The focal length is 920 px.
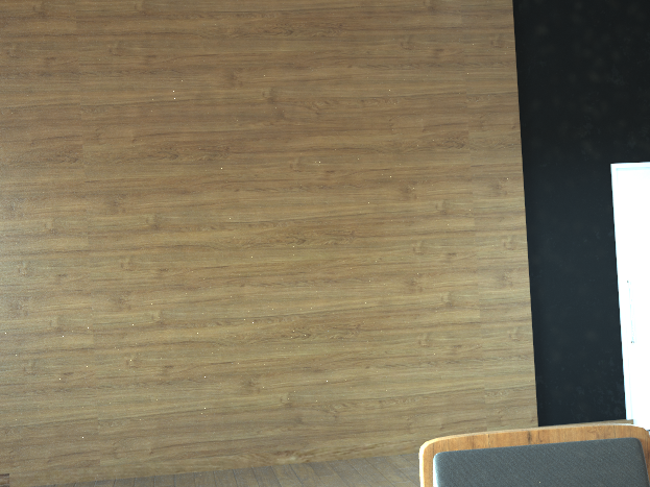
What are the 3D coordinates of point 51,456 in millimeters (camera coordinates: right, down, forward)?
(-1976, 1538, 6625)

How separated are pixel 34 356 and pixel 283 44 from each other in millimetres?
2954

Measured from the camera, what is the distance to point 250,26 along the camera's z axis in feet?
22.9

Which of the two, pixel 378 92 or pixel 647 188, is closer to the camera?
pixel 378 92

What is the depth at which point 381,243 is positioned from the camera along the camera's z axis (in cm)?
708

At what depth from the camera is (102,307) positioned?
6.73 meters

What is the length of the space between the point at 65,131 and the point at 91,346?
1.58 meters

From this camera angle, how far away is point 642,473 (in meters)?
1.54

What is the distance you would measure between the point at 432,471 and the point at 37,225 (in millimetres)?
5656

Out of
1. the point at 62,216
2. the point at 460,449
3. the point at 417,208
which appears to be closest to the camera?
the point at 460,449

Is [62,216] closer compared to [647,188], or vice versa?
[62,216]

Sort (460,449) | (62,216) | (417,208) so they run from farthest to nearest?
1. (417,208)
2. (62,216)
3. (460,449)

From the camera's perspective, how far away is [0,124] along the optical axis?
21.9ft

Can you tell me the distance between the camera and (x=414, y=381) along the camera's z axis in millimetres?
7080

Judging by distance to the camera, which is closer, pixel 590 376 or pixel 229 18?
pixel 229 18

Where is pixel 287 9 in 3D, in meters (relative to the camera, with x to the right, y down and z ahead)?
(-0.29, -1.77, 7.04)

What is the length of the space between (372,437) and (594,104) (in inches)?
126

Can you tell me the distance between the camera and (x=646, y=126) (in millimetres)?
7584

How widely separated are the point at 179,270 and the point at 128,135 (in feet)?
3.51

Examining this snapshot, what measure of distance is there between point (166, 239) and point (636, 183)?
382 cm

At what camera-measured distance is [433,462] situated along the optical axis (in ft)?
4.99

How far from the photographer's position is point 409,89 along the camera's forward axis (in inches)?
282

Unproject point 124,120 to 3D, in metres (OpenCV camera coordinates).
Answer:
(-1.48, -0.91, 6.81)
